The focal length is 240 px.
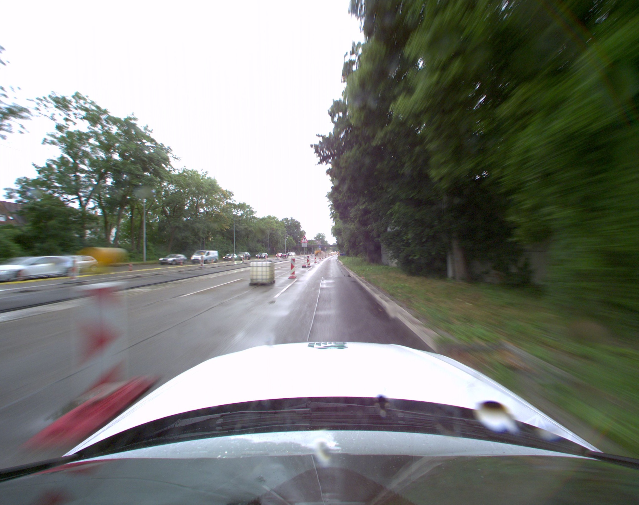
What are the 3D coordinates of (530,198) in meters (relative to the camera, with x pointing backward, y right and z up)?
(-4.42, 3.82, 0.96)

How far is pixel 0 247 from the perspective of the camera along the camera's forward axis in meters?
18.3

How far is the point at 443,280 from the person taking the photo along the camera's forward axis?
10.1 metres

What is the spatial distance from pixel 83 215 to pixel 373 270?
2705 cm

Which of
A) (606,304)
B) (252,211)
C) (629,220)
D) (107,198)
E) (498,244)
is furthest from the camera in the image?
(252,211)

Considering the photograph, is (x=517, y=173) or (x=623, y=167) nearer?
(x=623, y=167)

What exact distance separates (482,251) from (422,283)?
2.82 metres

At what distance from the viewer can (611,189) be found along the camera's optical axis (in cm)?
341

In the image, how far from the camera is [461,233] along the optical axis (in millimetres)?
9408

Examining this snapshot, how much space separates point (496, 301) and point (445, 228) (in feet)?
14.0

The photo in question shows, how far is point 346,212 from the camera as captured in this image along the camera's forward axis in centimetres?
2357

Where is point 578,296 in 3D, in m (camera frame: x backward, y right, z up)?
(-3.72, 3.96, -0.70)

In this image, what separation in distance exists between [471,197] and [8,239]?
104 ft

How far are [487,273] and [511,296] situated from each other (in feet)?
10.4

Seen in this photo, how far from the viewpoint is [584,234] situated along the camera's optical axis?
379 centimetres

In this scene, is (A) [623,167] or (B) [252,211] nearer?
(A) [623,167]

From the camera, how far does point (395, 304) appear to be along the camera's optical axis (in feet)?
20.6

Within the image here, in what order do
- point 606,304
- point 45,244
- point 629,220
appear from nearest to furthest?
1. point 629,220
2. point 606,304
3. point 45,244

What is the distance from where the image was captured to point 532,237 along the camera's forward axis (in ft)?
17.7

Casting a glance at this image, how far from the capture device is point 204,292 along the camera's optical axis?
979 cm

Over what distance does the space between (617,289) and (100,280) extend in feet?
66.9

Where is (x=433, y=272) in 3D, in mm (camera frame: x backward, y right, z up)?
(-11357, 5193, -1011)

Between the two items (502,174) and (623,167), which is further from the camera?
(502,174)
